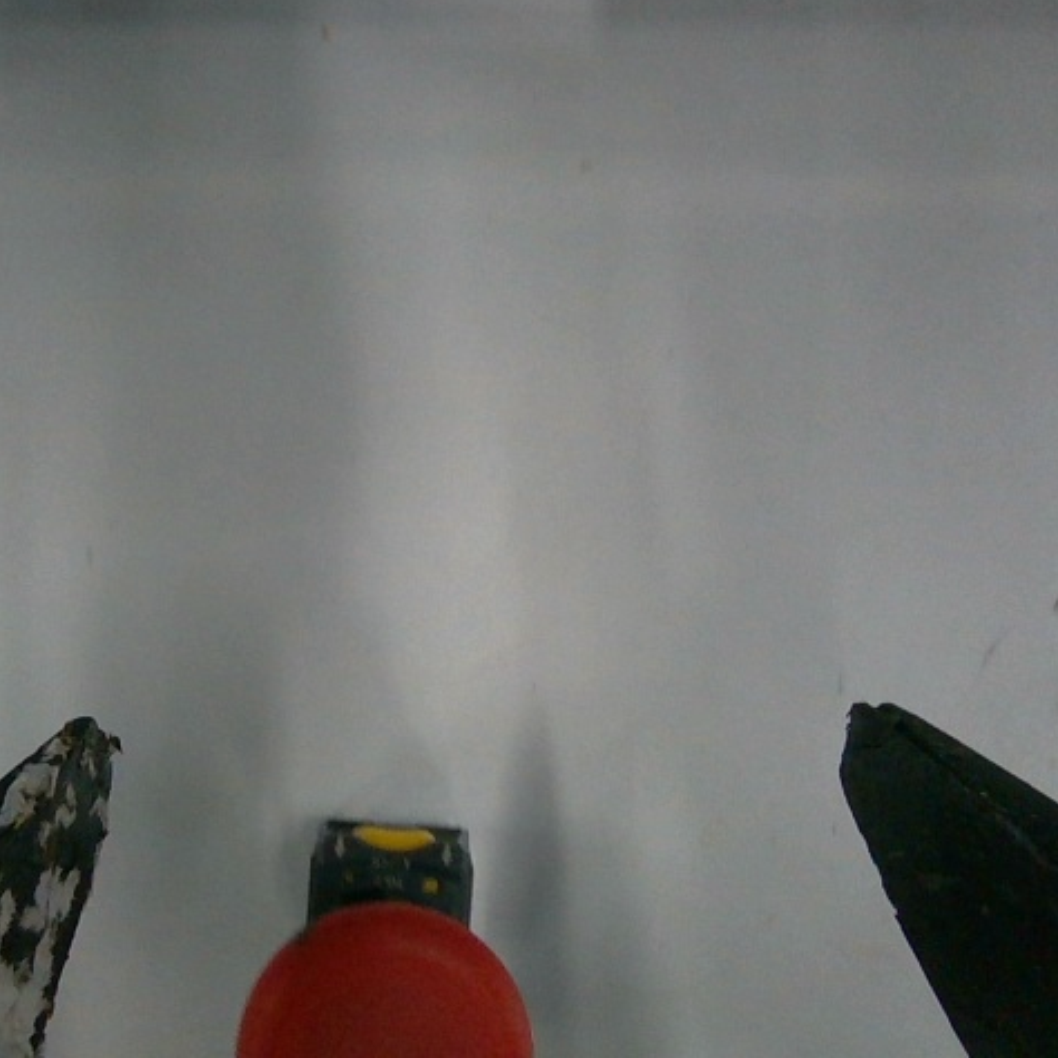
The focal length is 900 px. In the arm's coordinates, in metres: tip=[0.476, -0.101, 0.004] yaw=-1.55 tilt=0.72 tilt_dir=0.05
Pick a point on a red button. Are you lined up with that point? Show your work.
Red button: at (382, 987)
Spot straight below the gripper: (465, 725)
Gap right in the picture ≈ -0.012 m
Gap up in the picture ≈ -0.029 m
Picture right, in the arm's axes = (cos(yaw), sin(yaw)) = (cos(-1.55), sin(-1.55)) = (0.021, -1.000)
Picture up, in the arm's axes = (-sin(yaw), cos(yaw)) = (1.000, 0.021)
Move = gap right × picture right + gap up × picture up = -0.012 × (0.021, -1.000) + (-0.029) × (1.000, 0.021) = (-0.029, 0.011) m
Target = tip + move = (0.476, -0.101) + (-0.029, 0.011) = (0.447, -0.090) m
Distance to move = √((-0.029)² + 0.011²) = 0.031 m
Lined up (within 0.02 m)? 0.031 ≥ 0.02, so no
